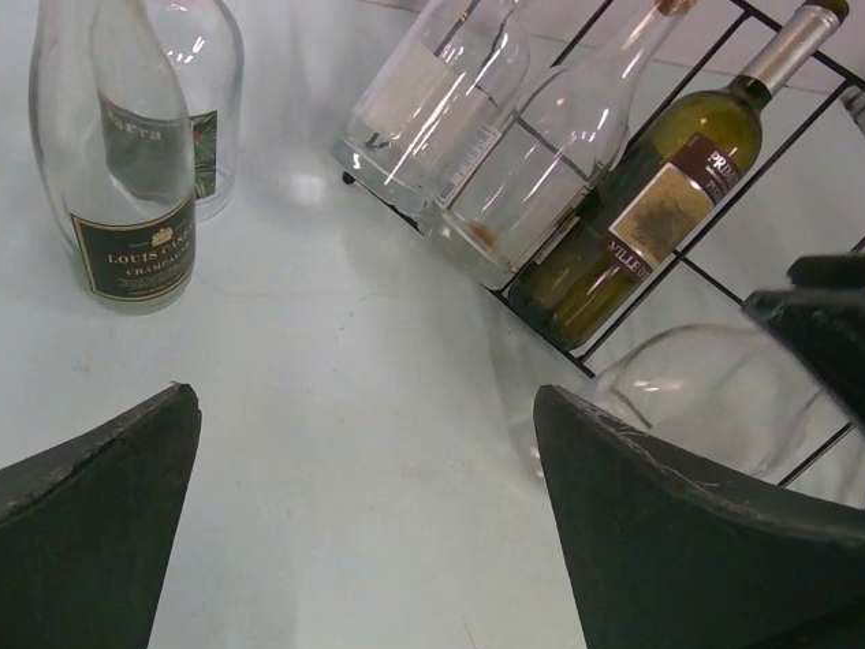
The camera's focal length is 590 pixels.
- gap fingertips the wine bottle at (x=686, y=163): 353 millimeters
